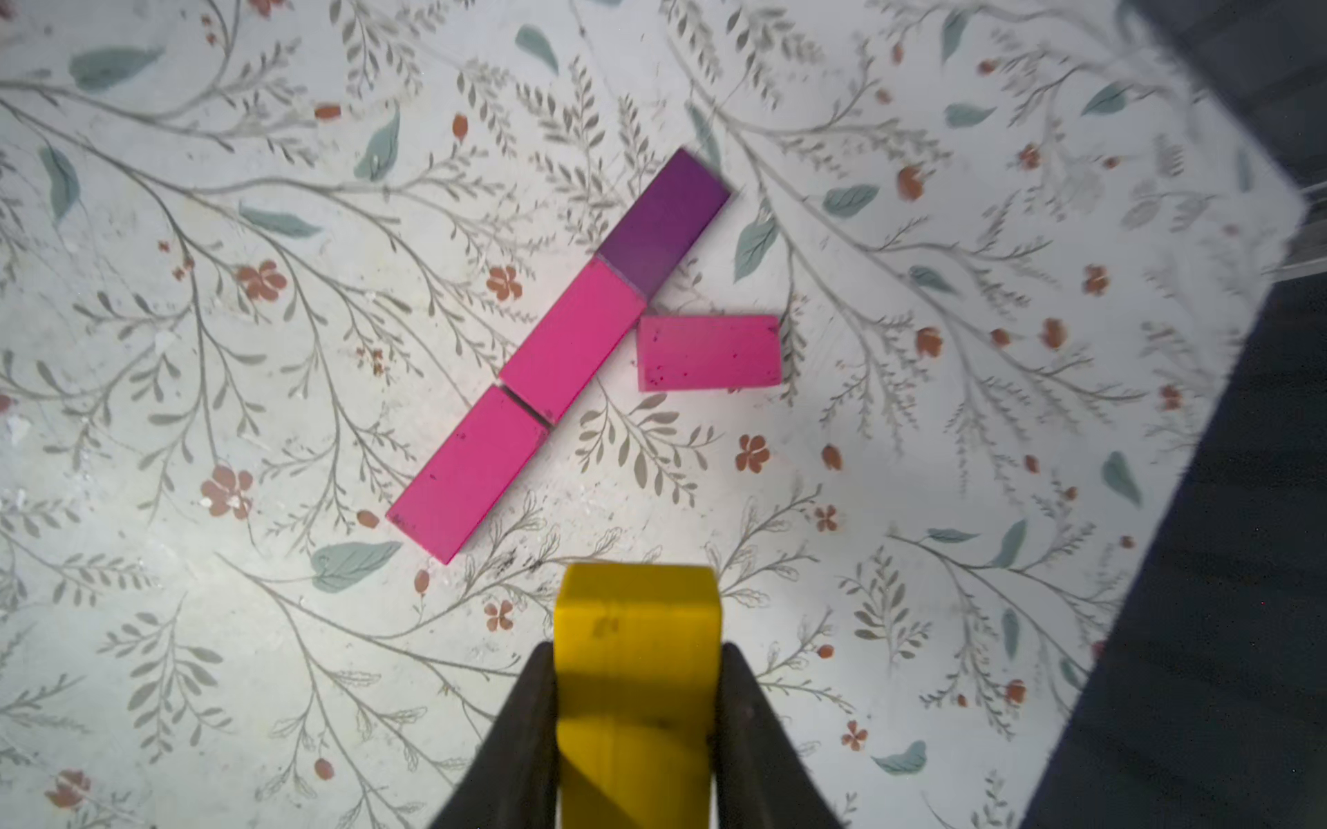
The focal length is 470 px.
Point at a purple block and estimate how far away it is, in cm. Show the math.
Position in the image: (684, 197)
Edge pixels: (622, 276), (707, 169)
Span in pixels = √((707 − 622)² + (276 − 169)²) = 137 px
Actual span ≈ 5.8 cm
Depth = focal length × actual span / span in pixels = 470 × 5.8 / 137 = 19.9 cm
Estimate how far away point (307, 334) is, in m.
0.183
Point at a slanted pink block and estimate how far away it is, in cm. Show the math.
Position in the image: (596, 309)
Edge pixels: (524, 402), (622, 279)
Span in pixels = √((622 − 524)² + (402 − 279)²) = 157 px
Actual span ≈ 6.1 cm
Depth = focal length × actual span / span in pixels = 470 × 6.1 / 157 = 18.3 cm
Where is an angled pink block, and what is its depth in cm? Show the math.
Position in the image: (693, 352)
Edge pixels: (637, 353), (781, 349)
Span in pixels = √((781 − 637)² + (353 − 349)²) = 144 px
Actual span ≈ 6.3 cm
Depth = focal length × actual span / span in pixels = 470 × 6.3 / 144 = 20.6 cm
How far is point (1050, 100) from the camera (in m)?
0.250
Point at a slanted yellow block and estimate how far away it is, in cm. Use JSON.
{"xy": [638, 617], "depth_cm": 8.5}
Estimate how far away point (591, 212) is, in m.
0.205
